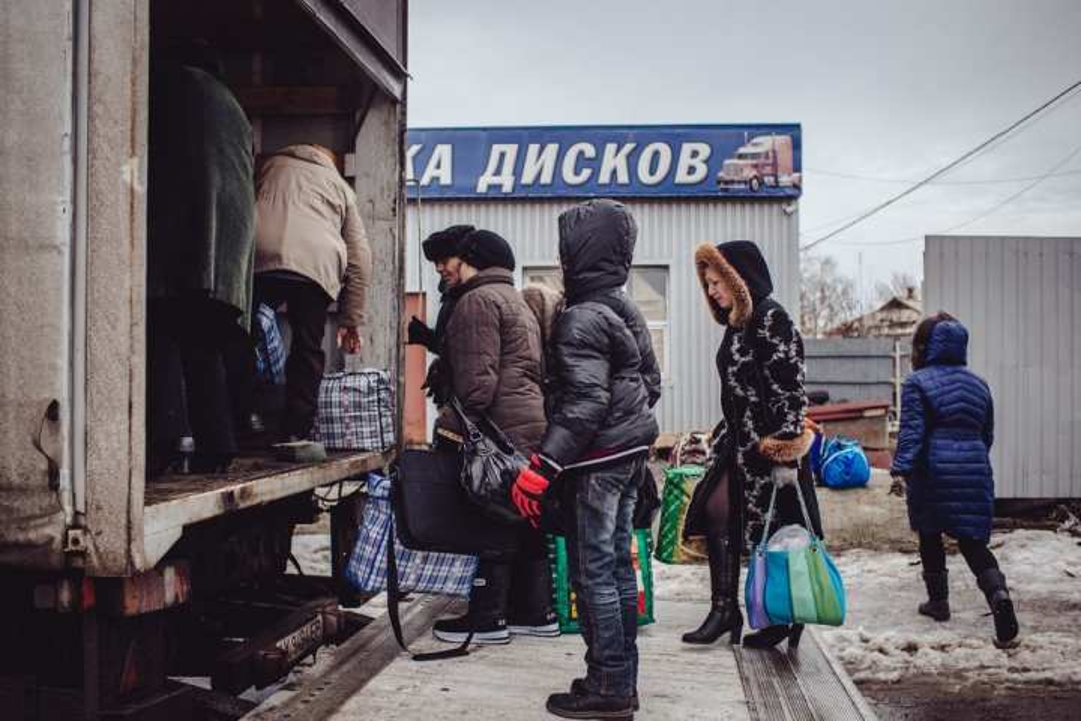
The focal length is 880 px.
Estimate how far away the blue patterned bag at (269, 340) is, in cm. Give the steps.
Opposite edges: (271, 308), (271, 384)
Real size ≈ 35.9 cm
Apparent size = 384 − 308 = 76 px
Distance from the camera = focal length × real size ÷ apparent size = 880 × 35.9 ÷ 76 = 415.7 cm
